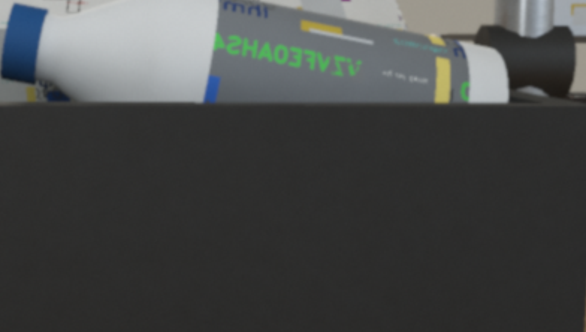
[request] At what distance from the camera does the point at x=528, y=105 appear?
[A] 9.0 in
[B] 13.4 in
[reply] [B] 13.4 in
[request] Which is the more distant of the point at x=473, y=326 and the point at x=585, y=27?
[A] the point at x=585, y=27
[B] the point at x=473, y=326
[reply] [A] the point at x=585, y=27
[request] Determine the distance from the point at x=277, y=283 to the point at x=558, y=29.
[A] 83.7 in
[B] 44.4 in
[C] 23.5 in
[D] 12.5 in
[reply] [C] 23.5 in
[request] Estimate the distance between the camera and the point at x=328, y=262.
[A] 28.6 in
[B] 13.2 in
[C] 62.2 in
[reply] [B] 13.2 in
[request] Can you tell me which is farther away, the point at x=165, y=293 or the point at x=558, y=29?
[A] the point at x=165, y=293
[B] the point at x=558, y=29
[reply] [B] the point at x=558, y=29
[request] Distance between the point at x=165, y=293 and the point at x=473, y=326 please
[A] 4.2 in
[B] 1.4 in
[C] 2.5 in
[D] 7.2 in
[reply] [A] 4.2 in
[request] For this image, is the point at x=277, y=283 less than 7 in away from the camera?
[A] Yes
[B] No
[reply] [B] No
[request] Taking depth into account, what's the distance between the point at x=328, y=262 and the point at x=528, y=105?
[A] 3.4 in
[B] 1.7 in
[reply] [A] 3.4 in
